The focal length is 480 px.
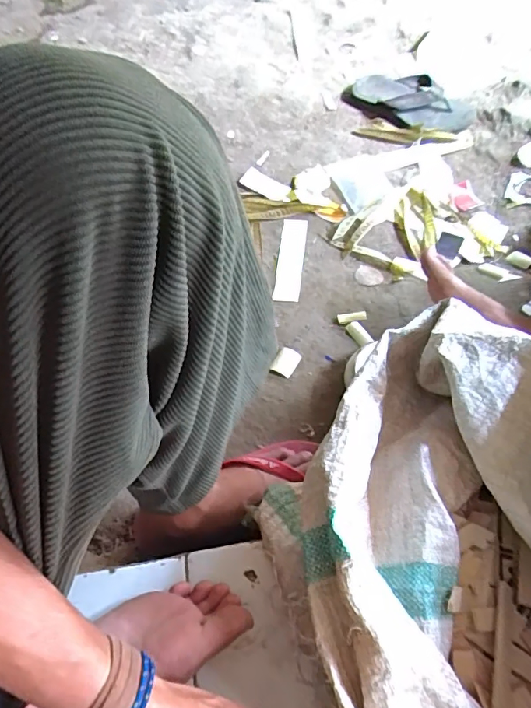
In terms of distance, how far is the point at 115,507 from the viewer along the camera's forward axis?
2.014 ft

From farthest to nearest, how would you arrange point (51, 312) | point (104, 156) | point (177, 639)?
point (177, 639) > point (51, 312) > point (104, 156)

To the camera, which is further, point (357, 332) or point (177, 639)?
point (357, 332)

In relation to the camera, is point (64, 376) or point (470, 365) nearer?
point (64, 376)

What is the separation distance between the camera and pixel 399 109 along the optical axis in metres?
0.974

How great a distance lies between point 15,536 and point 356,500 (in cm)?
25.4

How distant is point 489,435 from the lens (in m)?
0.414

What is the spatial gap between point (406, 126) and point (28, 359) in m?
0.953

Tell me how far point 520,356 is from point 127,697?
385 millimetres

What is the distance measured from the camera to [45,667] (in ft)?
0.842

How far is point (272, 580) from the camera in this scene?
45.7 cm

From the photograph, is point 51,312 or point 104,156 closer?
point 104,156

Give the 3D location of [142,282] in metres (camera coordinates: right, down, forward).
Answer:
(-0.053, -0.031, 0.207)

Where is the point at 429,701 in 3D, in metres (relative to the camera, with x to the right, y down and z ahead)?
(0.111, 0.235, 0.323)

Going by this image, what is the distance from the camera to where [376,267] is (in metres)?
0.820

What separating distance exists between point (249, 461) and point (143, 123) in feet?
1.517

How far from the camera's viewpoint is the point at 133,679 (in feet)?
0.928

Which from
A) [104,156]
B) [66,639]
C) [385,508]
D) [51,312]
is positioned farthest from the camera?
[385,508]

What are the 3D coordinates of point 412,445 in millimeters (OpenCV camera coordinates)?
(139, 87, 452)

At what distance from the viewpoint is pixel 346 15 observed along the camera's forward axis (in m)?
1.272

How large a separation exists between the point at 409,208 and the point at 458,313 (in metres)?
0.443

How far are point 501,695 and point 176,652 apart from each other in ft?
0.860

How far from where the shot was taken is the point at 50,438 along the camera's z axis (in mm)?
232
